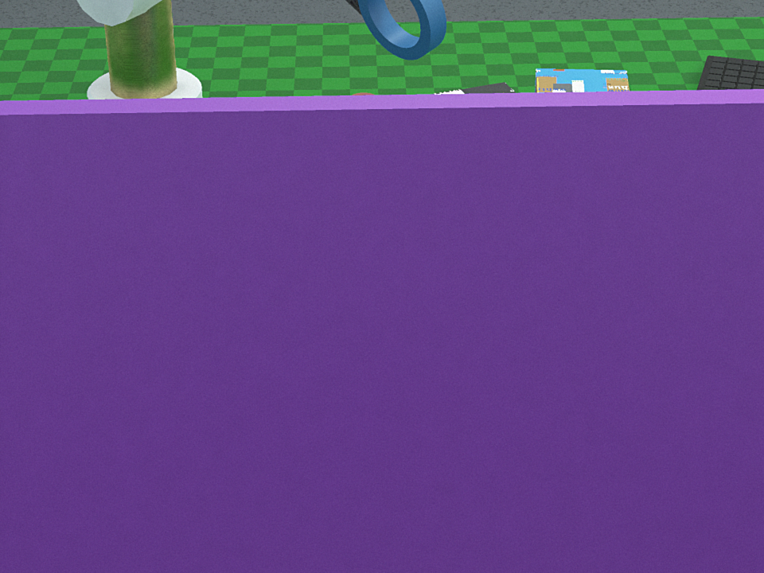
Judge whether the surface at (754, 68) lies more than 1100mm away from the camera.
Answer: yep
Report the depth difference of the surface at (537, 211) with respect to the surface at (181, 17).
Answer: My estimate is -3027mm.
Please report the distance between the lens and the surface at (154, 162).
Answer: I'd estimate 1028mm.
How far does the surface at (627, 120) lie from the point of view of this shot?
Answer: It's about 1021mm away.
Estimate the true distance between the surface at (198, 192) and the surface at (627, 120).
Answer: ~267mm
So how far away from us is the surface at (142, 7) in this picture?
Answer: It's roughly 1909mm from the lens.
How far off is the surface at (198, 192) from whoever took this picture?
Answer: It's roughly 1040mm from the lens.
